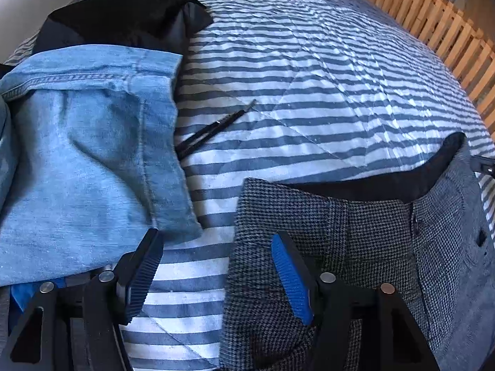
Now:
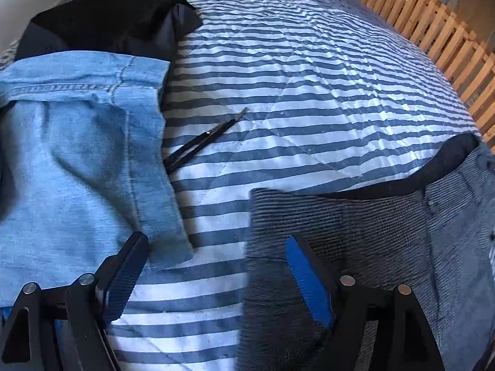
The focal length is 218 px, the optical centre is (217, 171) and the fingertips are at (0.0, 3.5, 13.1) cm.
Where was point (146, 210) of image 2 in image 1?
[157, 191]
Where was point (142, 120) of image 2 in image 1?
[156, 109]
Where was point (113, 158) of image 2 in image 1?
[128, 143]
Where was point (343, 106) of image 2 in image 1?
[349, 99]
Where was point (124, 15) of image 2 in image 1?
[136, 13]
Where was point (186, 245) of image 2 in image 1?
[195, 226]
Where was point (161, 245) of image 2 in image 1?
[170, 224]
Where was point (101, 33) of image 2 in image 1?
[114, 29]
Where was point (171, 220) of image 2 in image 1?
[180, 201]
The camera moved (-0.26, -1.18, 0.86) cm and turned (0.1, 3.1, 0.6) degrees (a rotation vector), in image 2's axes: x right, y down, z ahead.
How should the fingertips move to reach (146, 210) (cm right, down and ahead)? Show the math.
In image 1: (157, 191)
Lens distortion: too large to triangulate
Depth by eye ≈ 14.1 cm
Right of the camera ≈ -4.9 cm
Down from the camera ≈ 2.7 cm
Offset = (right, down, depth) - fingertips = (-4.9, 2.7, 14.1) - (0.0, 3.5, 13.1) = (-4.9, -0.8, 1.0) cm
Is that point where the fingertips would close? maybe
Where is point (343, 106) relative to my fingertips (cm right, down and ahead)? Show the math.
In image 1: (349, 99)
Lens distortion: too large to triangulate
Depth by eye ≈ 23.2 cm
Right of the camera ≈ 15.9 cm
Down from the camera ≈ -8.2 cm
Offset = (right, down, depth) - fingertips = (15.9, -8.2, 23.2) - (0.0, 3.5, 13.1) = (15.9, -11.7, 10.1) cm
Is that point where the fingertips would close? no
